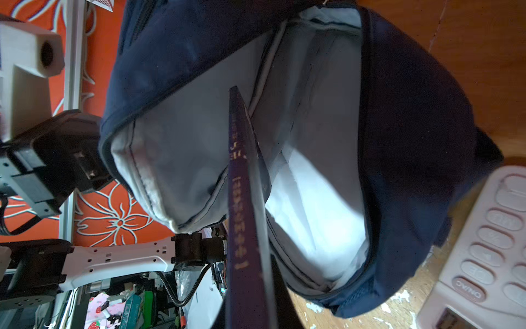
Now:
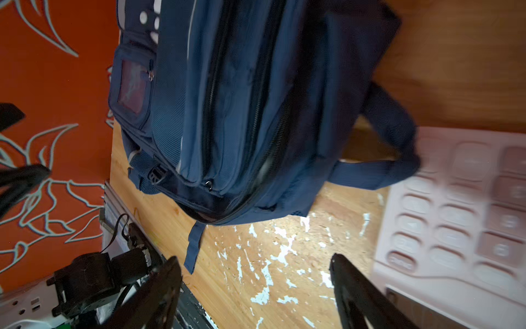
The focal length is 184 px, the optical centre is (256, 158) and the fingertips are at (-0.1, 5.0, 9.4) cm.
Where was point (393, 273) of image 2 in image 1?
[457, 297]
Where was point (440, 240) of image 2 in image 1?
[519, 278]
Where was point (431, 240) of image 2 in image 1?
[507, 276]
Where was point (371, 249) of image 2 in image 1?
[434, 277]
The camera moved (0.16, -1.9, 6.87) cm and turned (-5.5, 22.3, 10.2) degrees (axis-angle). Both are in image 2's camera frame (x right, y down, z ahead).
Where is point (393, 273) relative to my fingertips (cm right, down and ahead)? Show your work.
Match in image 1: (457, 297)
Lens distortion: small
Without the rotation = (457, 297) rotated by (5.5, -22.3, -10.2) degrees = (350, 219)
Parallax in y = 219 − 273 = -54 px
Pixels from centre = 219 − 158 = 61 px
Depth = (focal length × move down − pixels from centre × move ahead) ÷ parallax = (184 × (-1.9) − 61 × 6.87) ÷ (-54) = (-349.6 − 419.07) ÷ (-54) = -768.67 ÷ (-54) = 14.2 cm
Right of the camera ≈ 10.6 cm
Down from the camera ≈ 8.3 cm
Offset = (right, down, depth) − fingertips = (10.6, 8.3, 14.2) − (-0.1, 5.0, 9.4) = (10.7, 3.3, 4.8) cm
Between the fingers? no
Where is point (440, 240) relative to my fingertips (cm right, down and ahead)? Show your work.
Match in image 1: (519, 278)
Lens distortion: small
Without the rotation = (519, 278) rotated by (5.5, -22.3, -10.2) degrees = (378, 195)
Parallax in x = 378 − 440 = -62 px
Pixels from centre = 378 − 256 = 122 px
Depth = (focal length × move right − pixels from centre × move ahead) ÷ parallax = (184 × 0.16 − 122 × 6.87) ÷ (-62) = (29.44 − 838.14) ÷ (-62) = -808.7 ÷ (-62) = 13.0 cm
Right of the camera ≈ 13.0 cm
Down from the camera ≈ 5.5 cm
Offset = (right, down, depth) − fingertips = (13.0, 5.5, 13.0) − (-0.1, 5.0, 9.4) = (13.1, 0.5, 3.6) cm
Between the fingers? no
